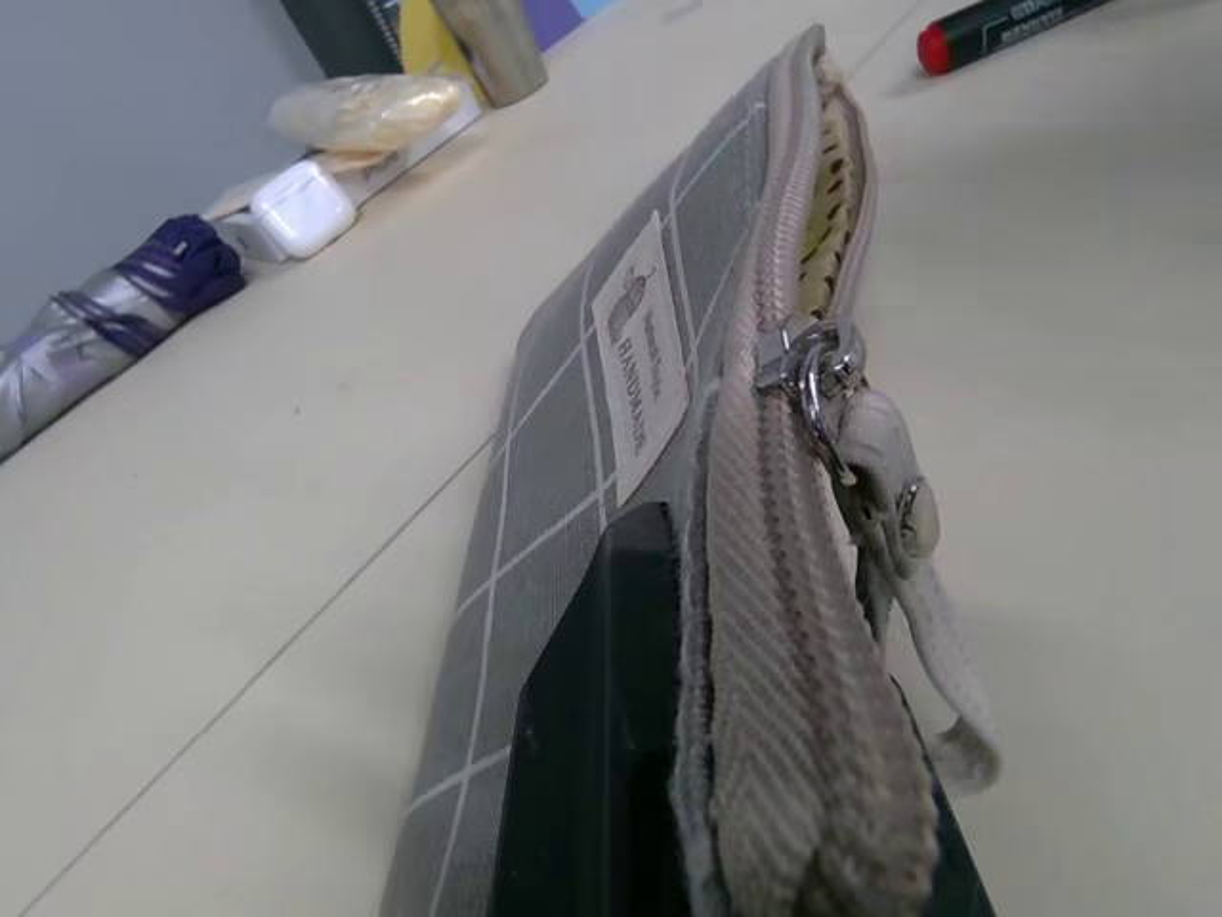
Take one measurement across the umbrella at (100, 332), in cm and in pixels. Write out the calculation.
Real size ~ 5.3 cm
Edge pixels: (70, 290), (126, 368)
Apparent size = sqrt((126 - 70)**2 + (368 - 290)**2) = 96 px
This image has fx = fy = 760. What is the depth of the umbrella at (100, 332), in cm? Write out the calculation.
Distance from the camera = focal length * real size / apparent size = 760 * 5.3 / 96 = 42.0 cm
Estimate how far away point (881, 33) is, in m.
0.347
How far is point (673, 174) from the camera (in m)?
0.164
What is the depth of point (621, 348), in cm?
15.3
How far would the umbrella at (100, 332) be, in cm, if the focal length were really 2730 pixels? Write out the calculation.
Distance from the camera = focal length * real size / apparent size = 2730 * 5.3 / 96 = 150.7 cm
